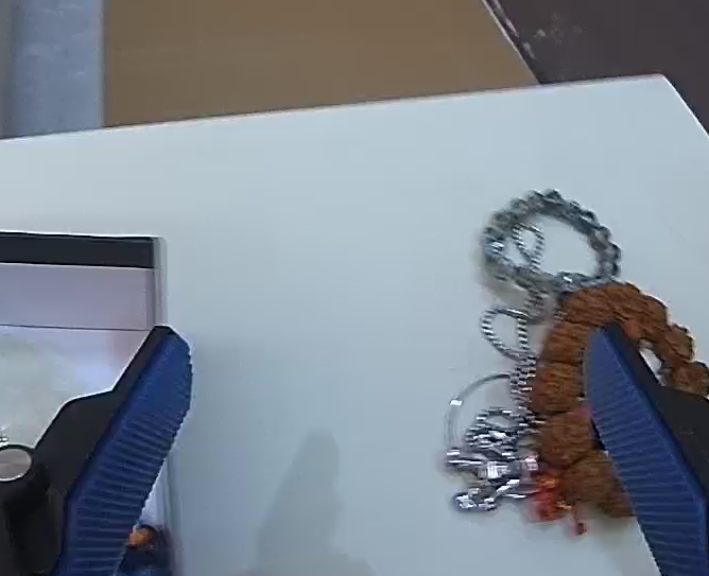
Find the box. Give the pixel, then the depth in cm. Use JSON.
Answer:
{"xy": [1, 249], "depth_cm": 17.1}

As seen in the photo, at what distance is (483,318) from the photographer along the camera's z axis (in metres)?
0.258

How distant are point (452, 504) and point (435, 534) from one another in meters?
0.013

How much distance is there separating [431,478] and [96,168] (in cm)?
17.8

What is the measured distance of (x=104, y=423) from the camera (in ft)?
0.282

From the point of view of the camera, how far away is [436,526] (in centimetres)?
21.4

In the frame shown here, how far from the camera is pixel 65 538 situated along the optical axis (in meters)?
0.069

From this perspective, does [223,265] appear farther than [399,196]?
No

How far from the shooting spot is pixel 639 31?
79.7 centimetres

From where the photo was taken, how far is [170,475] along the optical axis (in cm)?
20.4

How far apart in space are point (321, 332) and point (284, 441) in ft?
0.145

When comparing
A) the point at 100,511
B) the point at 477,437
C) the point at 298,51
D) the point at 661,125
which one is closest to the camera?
the point at 100,511

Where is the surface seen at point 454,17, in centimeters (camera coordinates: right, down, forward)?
(17.8, -47.6, 107.8)

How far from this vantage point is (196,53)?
909 millimetres

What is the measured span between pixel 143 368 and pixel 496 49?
1080 mm

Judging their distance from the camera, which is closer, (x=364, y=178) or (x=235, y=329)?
(x=235, y=329)

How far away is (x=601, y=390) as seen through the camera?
0.107 meters

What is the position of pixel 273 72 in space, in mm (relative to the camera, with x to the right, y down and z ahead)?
(-122, -315, 923)
